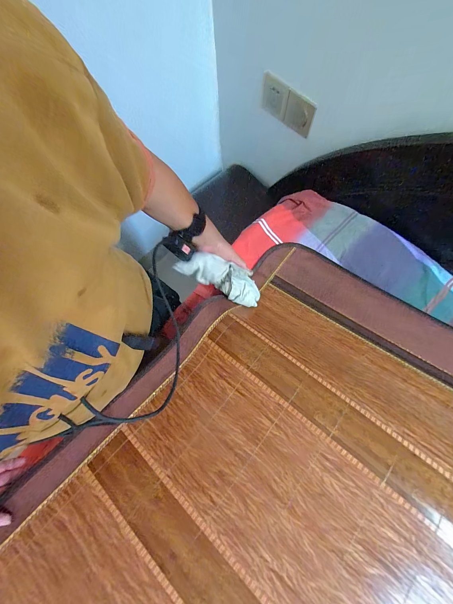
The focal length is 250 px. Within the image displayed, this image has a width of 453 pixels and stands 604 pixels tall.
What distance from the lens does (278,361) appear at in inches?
17.47

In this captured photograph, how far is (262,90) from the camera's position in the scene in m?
0.69

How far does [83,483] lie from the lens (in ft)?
1.21

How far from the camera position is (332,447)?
0.38m

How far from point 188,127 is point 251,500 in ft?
3.25

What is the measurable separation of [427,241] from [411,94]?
31.1cm

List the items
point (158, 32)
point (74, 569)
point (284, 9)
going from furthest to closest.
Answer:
point (158, 32) > point (284, 9) > point (74, 569)

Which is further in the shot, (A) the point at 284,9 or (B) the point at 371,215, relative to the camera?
(B) the point at 371,215

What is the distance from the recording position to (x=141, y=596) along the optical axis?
12.24 inches

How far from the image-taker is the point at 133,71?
0.63 meters

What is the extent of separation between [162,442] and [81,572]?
17.0cm

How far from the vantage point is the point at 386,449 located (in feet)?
1.22

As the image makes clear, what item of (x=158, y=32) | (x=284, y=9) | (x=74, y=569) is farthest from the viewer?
(x=158, y=32)

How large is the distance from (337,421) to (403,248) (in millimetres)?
494

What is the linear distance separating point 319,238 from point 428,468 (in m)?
0.51

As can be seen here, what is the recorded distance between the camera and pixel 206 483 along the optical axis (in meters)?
0.37

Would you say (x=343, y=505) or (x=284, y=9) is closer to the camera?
(x=343, y=505)

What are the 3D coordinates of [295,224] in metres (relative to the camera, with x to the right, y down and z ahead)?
(0.186, -0.210, 0.667)

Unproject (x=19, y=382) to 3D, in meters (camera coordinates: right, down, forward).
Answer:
(-0.164, 0.063, 0.196)

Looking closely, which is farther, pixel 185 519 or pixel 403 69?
pixel 403 69

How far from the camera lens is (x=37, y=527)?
13.45 inches

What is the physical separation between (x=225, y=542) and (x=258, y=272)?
50.8 cm

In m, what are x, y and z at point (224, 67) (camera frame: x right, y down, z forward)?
(-0.005, -0.646, 0.682)
